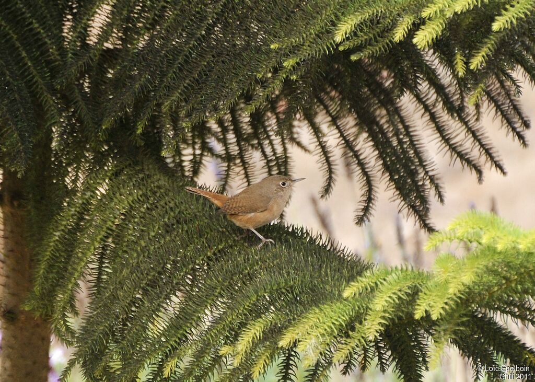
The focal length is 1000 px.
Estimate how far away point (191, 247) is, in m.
0.754
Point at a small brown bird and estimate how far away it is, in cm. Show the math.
Pixel: (254, 203)
Endpoints: (186, 189), (303, 178)
Size in pixels = sqrt((303 - 186)^2 + (189 - 178)^2) = 118 px
Physical size ≈ 11.3 cm
Depth = focal length * physical size / size in pixels = 1000 * 11.3 / 118 = 95.8 cm
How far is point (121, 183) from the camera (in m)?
0.790
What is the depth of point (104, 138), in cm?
80.4
